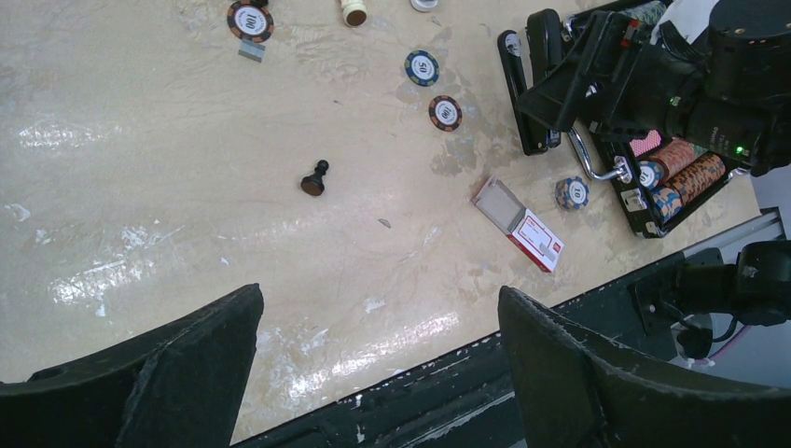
The distance from the gripper fingertips to the black pawn is what? Roughly is fine. Roughly 22 cm.
